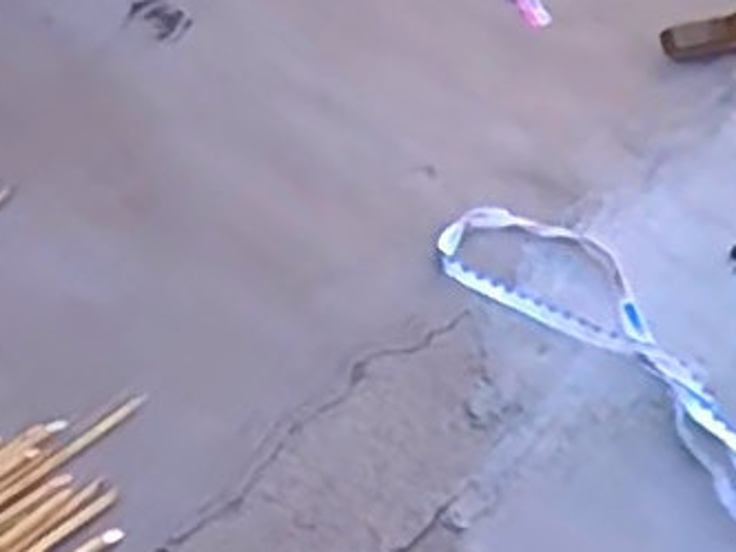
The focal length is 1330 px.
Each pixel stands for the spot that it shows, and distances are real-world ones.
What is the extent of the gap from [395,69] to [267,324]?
16.23 inches

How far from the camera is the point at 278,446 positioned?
105.7cm

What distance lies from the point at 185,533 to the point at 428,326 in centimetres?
29.6

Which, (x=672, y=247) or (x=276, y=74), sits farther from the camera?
(x=276, y=74)

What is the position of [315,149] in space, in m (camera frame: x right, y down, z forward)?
(-0.052, -0.126, 1.352)

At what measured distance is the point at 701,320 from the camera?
3.804 feet

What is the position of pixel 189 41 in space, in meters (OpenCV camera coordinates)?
(-0.199, -0.261, 1.511)

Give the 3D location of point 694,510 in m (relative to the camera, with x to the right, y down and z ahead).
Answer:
(0.249, 0.179, 1.006)

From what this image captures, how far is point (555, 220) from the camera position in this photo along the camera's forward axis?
1.265 m

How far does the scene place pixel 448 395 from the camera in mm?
1098

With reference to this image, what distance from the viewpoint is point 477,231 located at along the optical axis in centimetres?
125.2

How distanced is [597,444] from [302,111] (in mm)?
526

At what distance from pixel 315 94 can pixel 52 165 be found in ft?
0.948

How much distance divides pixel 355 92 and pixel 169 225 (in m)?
0.287

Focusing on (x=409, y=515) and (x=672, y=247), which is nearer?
(x=409, y=515)

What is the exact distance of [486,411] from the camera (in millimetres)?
1083

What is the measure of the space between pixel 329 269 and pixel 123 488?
0.300 meters

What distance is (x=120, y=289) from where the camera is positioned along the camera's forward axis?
3.914ft

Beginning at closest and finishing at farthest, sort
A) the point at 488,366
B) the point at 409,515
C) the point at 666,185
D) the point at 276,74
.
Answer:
the point at 409,515
the point at 488,366
the point at 666,185
the point at 276,74

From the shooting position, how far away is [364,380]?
111.6 centimetres

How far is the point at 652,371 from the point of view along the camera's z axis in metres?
1.109

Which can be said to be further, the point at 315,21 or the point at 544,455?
the point at 315,21

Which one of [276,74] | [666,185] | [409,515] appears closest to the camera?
[409,515]
